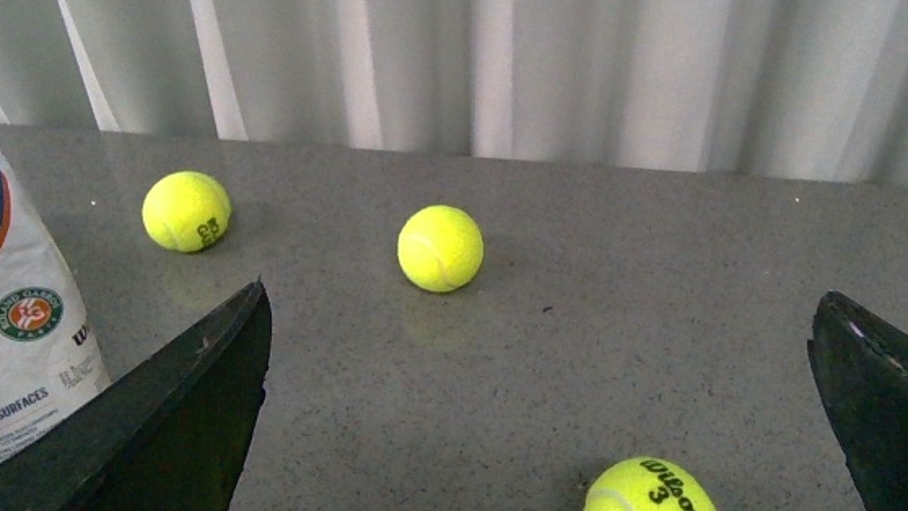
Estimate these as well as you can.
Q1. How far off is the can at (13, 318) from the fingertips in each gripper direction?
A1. left: 21.7 centimeters; down: 13.6 centimeters; forward: 13.8 centimeters

